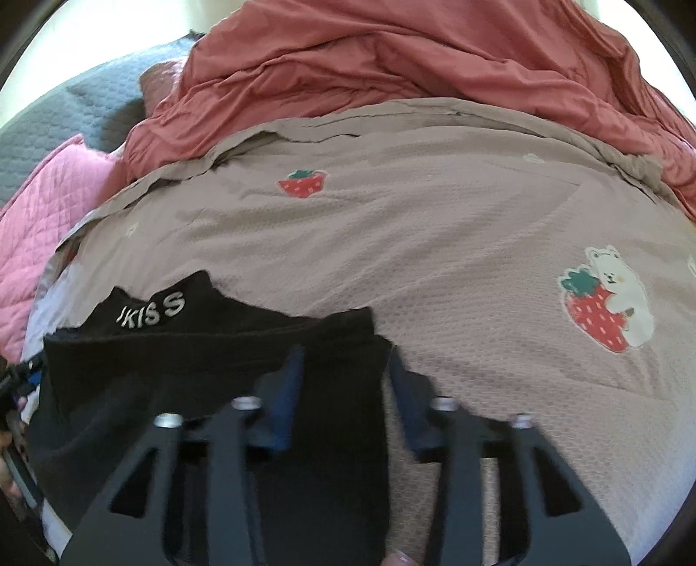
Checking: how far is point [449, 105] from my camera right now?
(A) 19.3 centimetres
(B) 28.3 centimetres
B
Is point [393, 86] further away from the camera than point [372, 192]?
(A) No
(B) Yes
B
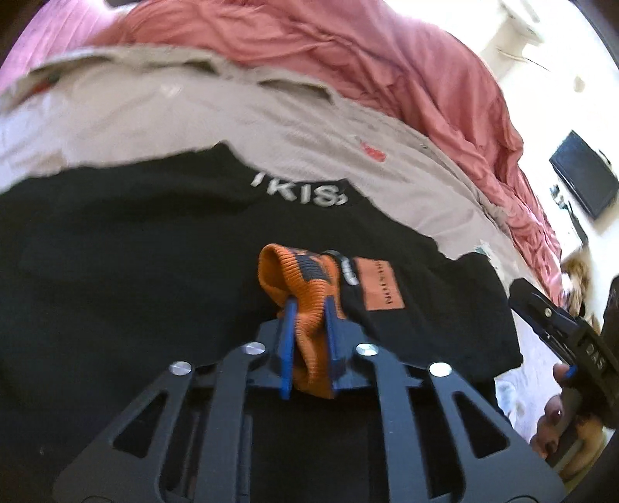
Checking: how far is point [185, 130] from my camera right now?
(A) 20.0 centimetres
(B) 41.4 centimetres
A
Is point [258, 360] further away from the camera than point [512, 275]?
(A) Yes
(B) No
B
